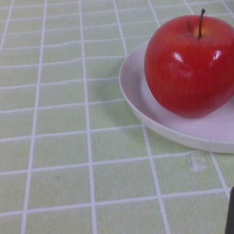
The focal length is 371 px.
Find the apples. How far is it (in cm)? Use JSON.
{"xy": [195, 65], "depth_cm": 27.6}
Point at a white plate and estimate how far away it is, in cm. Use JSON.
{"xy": [229, 135], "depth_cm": 30.3}
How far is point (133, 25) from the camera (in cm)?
46.1
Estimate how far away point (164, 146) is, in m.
0.30
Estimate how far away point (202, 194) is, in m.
0.26
